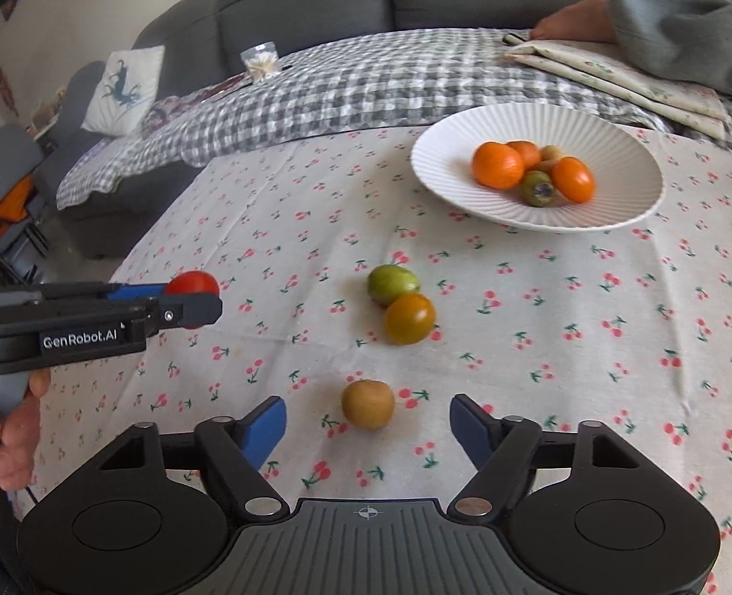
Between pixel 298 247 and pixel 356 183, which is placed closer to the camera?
pixel 298 247

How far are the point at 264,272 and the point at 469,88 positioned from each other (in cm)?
33.0

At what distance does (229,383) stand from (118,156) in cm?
95.3

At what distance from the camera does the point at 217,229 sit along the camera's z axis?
1.271 ft

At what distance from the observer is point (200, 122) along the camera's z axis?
566 mm

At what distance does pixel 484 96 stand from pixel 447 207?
7.59 inches

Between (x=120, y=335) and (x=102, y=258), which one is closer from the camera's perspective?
(x=120, y=335)

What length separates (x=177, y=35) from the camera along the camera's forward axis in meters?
0.93

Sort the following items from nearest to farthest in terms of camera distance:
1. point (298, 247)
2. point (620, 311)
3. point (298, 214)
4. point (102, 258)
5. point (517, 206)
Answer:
1. point (620, 311)
2. point (517, 206)
3. point (298, 247)
4. point (298, 214)
5. point (102, 258)

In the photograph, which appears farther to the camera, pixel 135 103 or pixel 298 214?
pixel 135 103

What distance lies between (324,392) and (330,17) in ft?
3.30

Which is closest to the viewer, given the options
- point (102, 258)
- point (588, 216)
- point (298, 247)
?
point (588, 216)

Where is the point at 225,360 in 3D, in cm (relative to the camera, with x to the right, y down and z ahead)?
(-10.7, 4.7, 25.4)

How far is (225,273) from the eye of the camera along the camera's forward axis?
0.33 meters

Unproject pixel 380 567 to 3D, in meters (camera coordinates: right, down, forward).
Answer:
(0.002, 0.039, 0.042)

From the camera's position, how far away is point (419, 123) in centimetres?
40.5

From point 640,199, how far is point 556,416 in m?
0.18

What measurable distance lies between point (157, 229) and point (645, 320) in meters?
0.56

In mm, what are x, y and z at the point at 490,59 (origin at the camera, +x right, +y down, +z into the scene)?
(173, -338, 403)

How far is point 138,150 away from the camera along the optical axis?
715 mm

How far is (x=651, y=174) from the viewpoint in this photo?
0.687 feet

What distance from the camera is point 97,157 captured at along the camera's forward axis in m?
0.98

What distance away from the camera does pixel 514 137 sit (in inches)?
12.30
